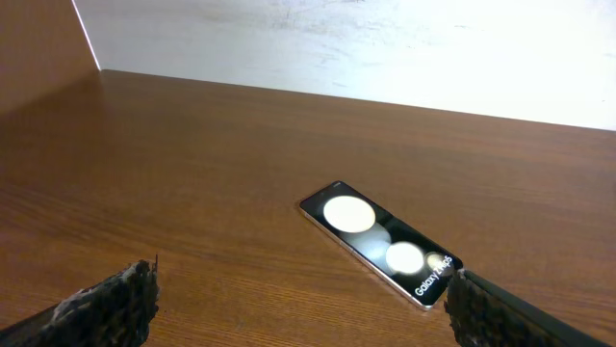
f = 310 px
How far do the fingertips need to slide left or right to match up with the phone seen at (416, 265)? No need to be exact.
10 cm to the right
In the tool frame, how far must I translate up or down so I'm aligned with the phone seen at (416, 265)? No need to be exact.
14 cm down
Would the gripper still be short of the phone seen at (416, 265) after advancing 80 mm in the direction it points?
Yes
